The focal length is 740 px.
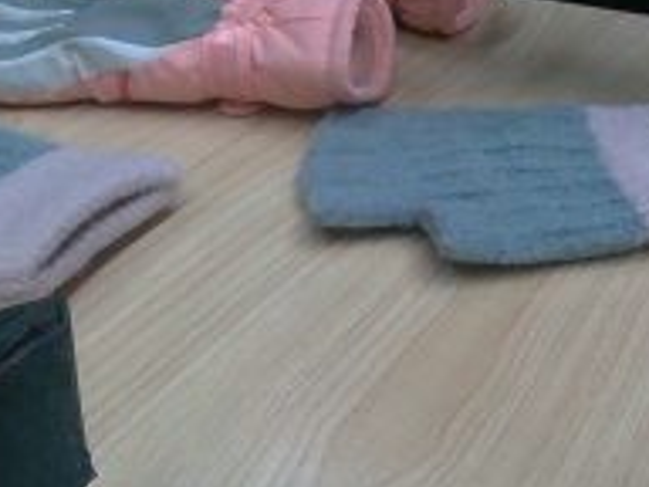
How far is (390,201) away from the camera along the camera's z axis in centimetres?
23.8

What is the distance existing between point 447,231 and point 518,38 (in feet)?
0.68

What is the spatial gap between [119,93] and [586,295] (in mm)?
212

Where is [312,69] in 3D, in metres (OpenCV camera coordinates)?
(-0.004, -0.066, 0.289)

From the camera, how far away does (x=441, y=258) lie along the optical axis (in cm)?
22.6

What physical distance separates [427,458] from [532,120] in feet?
0.53

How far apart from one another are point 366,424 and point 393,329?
0.04m

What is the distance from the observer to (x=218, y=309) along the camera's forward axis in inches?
8.24

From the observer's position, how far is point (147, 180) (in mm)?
244

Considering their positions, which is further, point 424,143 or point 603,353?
point 424,143

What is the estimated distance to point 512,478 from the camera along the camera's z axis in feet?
0.51

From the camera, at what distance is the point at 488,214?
0.23 metres

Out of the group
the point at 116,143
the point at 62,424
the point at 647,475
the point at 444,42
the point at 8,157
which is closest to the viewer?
the point at 62,424

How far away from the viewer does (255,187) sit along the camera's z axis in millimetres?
267

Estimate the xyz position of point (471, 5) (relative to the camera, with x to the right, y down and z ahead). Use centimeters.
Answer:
(8.0, -12.7, 40.2)

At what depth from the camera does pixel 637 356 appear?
0.18 meters

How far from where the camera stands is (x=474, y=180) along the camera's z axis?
0.24m

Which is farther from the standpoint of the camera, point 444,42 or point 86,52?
point 444,42

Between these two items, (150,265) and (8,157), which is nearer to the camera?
(150,265)

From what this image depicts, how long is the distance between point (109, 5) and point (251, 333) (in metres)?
0.20

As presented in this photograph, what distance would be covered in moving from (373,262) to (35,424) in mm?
153

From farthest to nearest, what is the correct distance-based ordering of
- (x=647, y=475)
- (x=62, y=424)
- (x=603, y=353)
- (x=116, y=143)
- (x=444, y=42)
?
(x=444, y=42) > (x=116, y=143) > (x=603, y=353) > (x=647, y=475) > (x=62, y=424)

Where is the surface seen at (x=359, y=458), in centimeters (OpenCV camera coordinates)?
(0.8, 4.8, 16.1)
